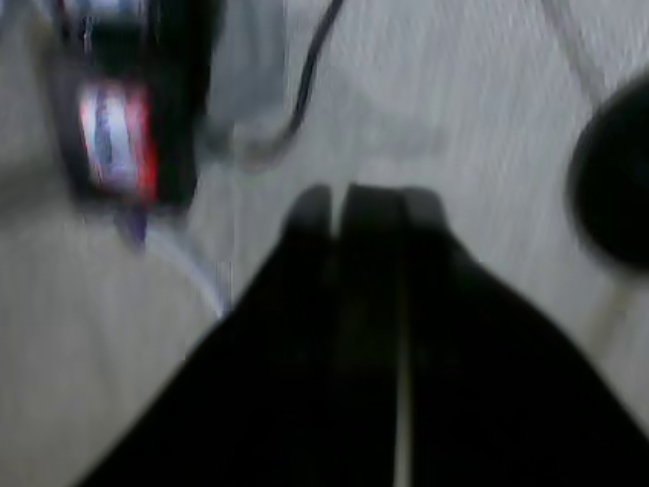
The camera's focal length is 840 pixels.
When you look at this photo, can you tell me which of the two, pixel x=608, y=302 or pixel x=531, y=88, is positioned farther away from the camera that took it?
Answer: pixel x=608, y=302
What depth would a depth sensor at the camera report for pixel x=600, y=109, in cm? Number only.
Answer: 54.3
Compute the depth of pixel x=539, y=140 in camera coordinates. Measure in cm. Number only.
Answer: 55.6
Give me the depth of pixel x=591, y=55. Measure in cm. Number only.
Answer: 52.3
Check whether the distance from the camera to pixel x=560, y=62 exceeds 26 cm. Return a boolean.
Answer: True
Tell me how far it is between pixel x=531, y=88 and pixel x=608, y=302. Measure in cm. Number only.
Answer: 19.5
